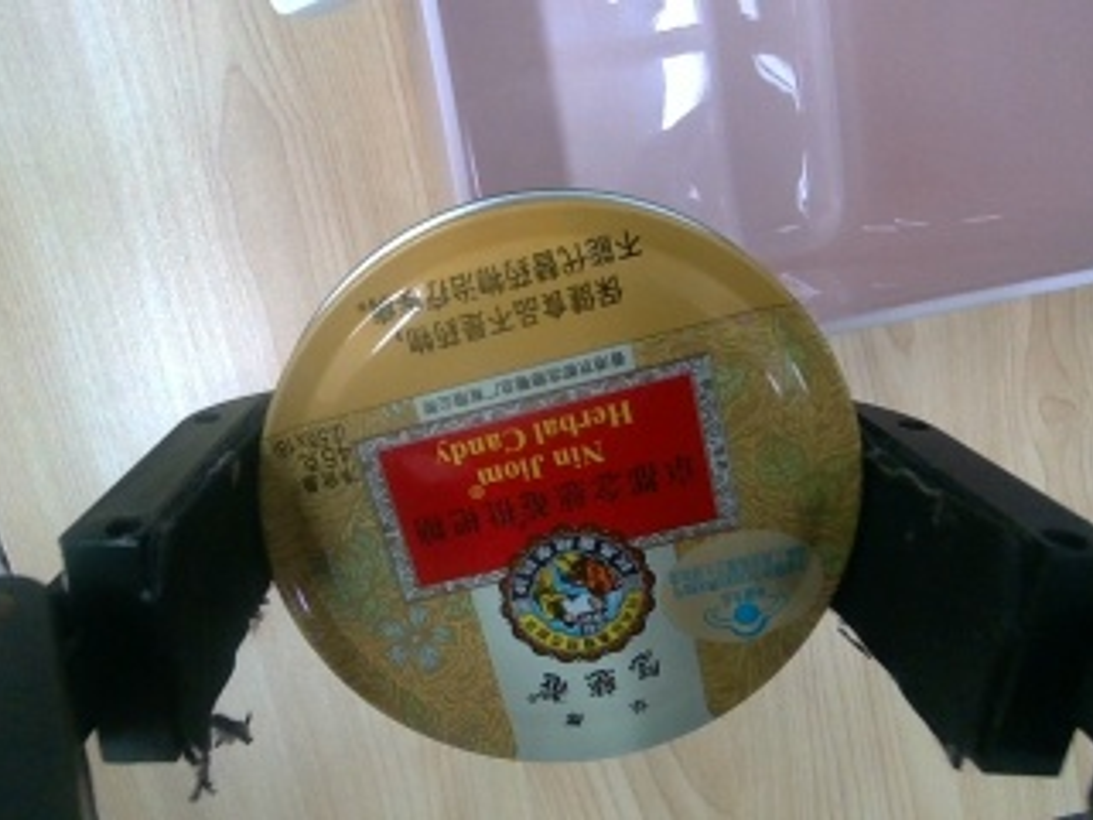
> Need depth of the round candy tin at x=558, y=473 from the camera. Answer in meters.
0.081 meters
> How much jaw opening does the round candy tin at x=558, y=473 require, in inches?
2.6 inches
